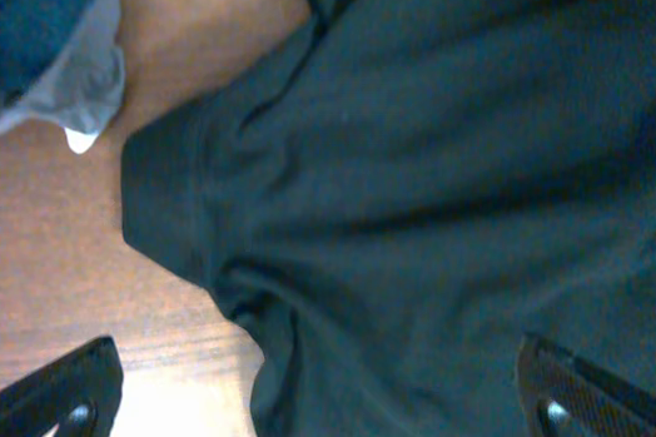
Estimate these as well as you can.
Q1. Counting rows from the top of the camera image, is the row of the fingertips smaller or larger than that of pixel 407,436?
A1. smaller

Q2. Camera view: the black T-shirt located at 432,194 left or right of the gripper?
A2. right

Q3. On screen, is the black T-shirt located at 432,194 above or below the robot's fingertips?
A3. above

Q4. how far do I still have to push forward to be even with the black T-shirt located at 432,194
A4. 0.162 metres

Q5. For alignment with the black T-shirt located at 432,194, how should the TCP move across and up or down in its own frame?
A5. right 0.070 metres, down 0.029 metres

